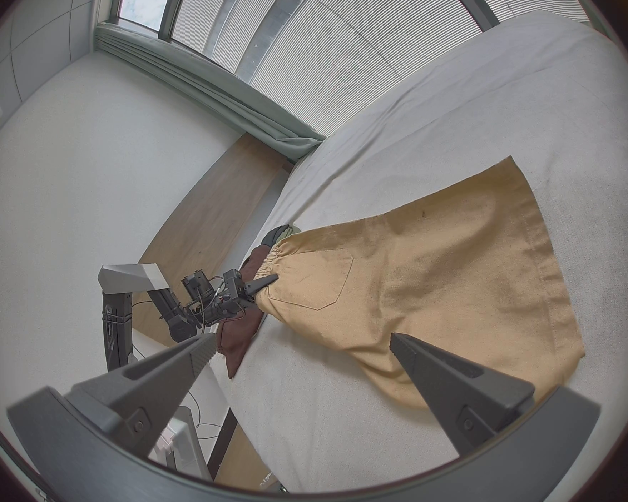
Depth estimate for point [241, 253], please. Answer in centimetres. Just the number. 103.4
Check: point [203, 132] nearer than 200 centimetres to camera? Yes.
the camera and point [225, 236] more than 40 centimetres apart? Yes.
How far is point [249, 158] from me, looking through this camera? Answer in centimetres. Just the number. 119.0
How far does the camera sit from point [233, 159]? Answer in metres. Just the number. 1.115
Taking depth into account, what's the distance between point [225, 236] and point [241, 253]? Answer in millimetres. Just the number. 133
